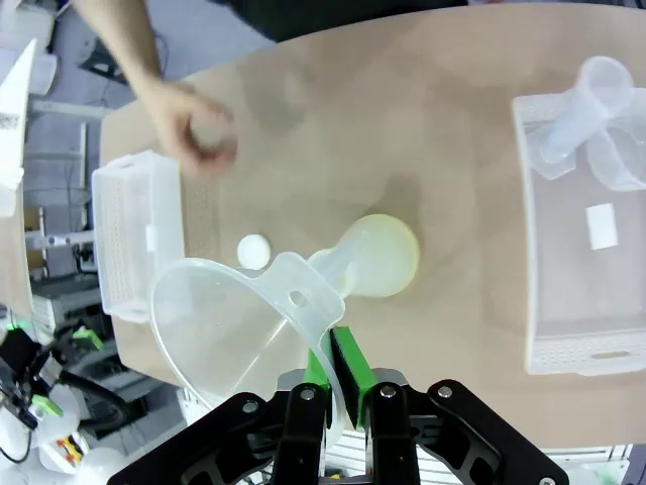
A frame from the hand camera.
which one closer to camera, point column 28, row 186 or point column 423, row 304? point column 423, row 304
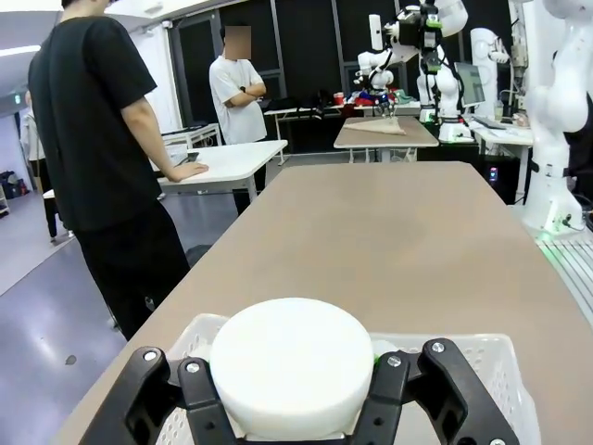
which one closer to camera, point column 252, row 420 or point column 43, row 235? point column 252, row 420
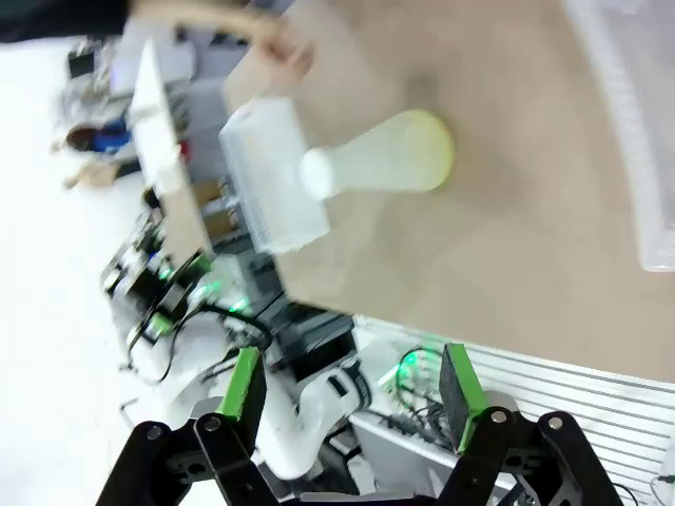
which one closer to camera, point column 341, row 257 or point column 624, row 240? point column 624, row 240
